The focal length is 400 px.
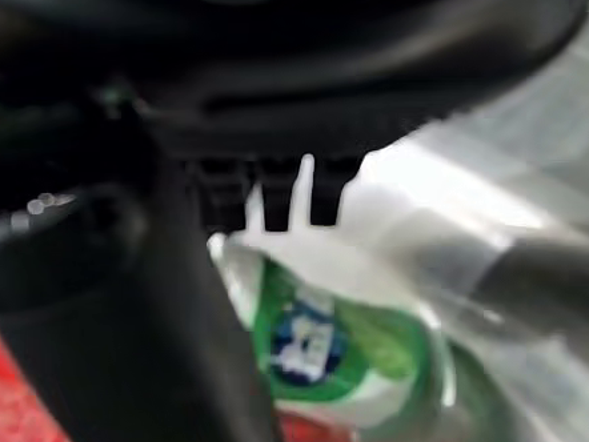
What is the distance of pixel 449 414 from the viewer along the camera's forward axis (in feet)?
0.41

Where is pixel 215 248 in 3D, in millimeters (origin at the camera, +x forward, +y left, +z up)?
(131, 26, -9)

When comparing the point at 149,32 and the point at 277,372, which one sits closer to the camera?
the point at 149,32

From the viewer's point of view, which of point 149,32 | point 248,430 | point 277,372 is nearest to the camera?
point 149,32

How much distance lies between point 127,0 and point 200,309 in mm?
40

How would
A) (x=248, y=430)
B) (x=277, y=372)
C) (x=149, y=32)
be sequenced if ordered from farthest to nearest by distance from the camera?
1. (x=277, y=372)
2. (x=248, y=430)
3. (x=149, y=32)

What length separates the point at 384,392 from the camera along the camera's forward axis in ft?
0.40

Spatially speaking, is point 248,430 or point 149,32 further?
point 248,430

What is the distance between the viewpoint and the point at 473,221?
15.1 centimetres

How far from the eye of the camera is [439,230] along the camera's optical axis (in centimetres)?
16.1

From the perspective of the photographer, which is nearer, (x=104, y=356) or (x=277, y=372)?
(x=104, y=356)

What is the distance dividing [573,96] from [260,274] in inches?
4.53

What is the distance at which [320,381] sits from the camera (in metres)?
0.12

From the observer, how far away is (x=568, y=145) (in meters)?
0.13

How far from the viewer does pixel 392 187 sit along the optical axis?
18.6 centimetres

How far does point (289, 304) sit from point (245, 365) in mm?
60

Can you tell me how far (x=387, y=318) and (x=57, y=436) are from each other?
105 mm

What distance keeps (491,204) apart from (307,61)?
12.2cm

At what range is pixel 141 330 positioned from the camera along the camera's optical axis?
51mm

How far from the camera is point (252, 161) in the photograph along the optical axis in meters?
0.11

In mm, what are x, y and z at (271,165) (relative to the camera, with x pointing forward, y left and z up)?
(120, 7, 16)

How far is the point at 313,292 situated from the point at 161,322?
8.3 centimetres

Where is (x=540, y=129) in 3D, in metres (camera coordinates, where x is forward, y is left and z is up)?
(0.140, -0.081, 0.030)
